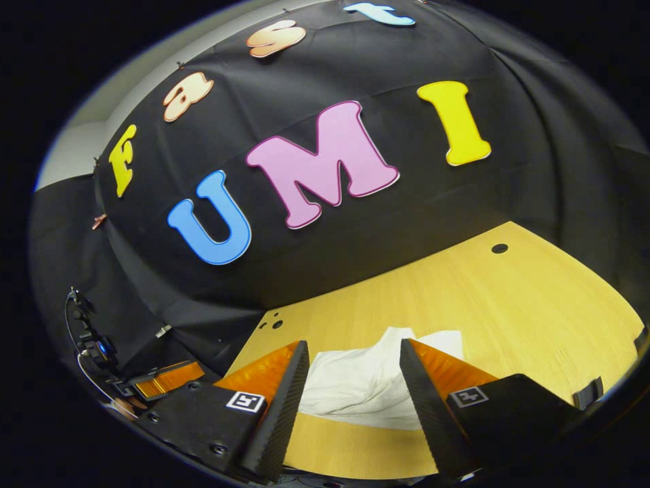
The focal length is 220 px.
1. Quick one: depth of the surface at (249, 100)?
around 47.3 cm
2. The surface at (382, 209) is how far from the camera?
around 60.7 cm
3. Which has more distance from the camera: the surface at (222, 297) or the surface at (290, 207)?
the surface at (222, 297)
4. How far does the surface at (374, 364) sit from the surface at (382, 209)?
around 46.3 cm
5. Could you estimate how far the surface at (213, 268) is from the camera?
around 76.2 cm
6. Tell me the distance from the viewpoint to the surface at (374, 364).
around 38.2 cm
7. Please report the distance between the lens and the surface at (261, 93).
around 46.3 cm
